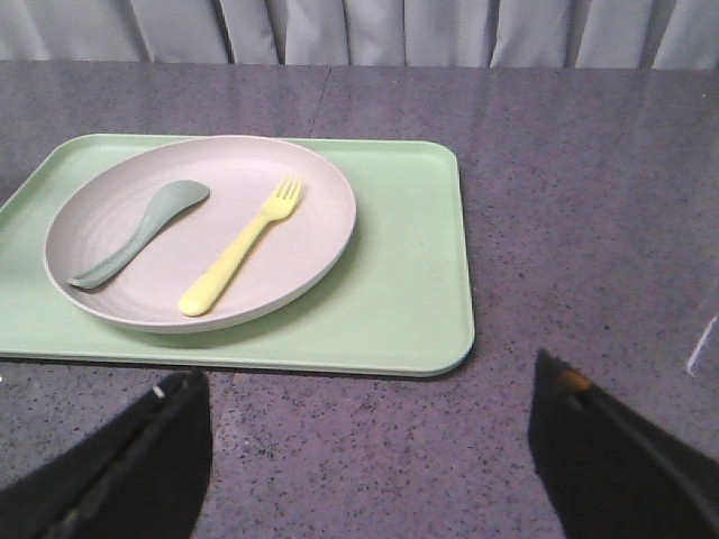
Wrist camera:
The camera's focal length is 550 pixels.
1. How far laterally do the gripper fingers have to travel to be aligned with the plate located at (240,168)?
[1] right: 11 cm [2] left: 11 cm
[2] left: 11 cm
2. left or right for the tray located at (390,311)
[1] left [2] right
[2] right
3. Tell me the gap between the fingertips and the spoon located at (175,197).
[1] 22 cm [2] 38 cm [3] 65 cm
[2] 38 cm
